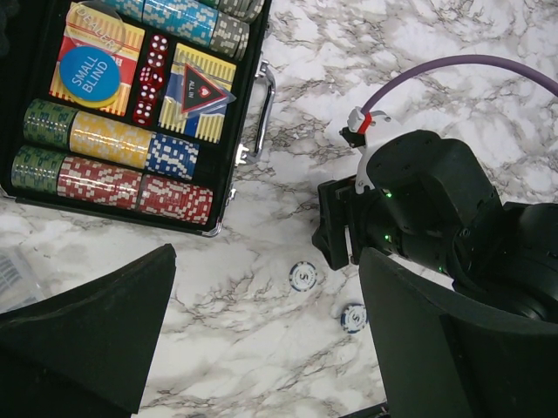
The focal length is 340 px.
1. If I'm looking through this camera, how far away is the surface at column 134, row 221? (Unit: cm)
34.7 centimeters
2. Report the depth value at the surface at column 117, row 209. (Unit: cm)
34.1 centimeters
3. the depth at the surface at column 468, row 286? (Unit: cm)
24.0 centimeters
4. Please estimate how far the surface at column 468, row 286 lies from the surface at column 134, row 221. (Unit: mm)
305 millimeters
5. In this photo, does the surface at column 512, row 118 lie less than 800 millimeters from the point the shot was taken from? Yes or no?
Yes
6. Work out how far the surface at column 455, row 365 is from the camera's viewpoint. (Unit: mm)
68 millimeters
